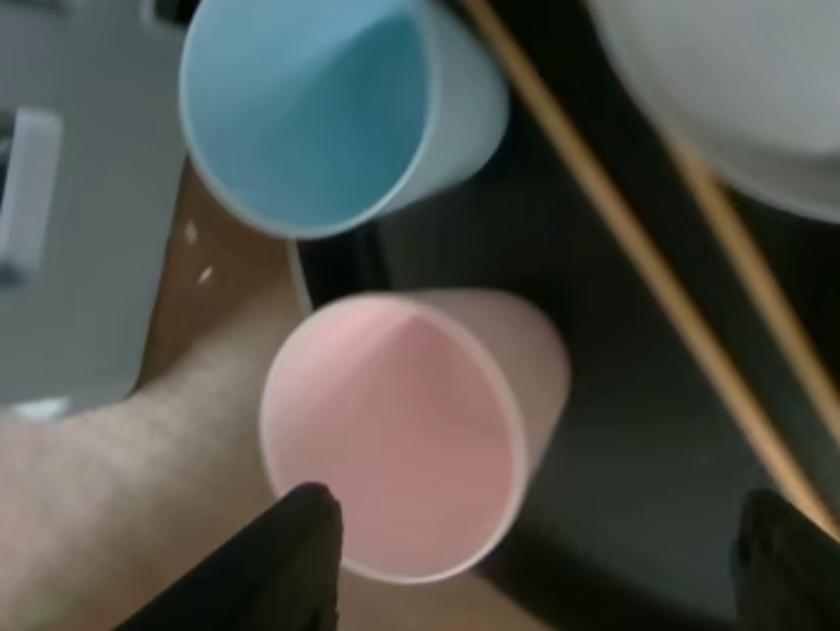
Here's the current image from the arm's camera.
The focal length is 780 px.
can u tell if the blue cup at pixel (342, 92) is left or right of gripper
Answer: left
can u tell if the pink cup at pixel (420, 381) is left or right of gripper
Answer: left
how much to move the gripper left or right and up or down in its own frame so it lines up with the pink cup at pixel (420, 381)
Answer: left: 37 millimeters; down: 73 millimeters
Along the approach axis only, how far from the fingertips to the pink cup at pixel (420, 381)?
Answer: 135 millimeters
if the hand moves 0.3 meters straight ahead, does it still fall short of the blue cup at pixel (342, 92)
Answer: nope
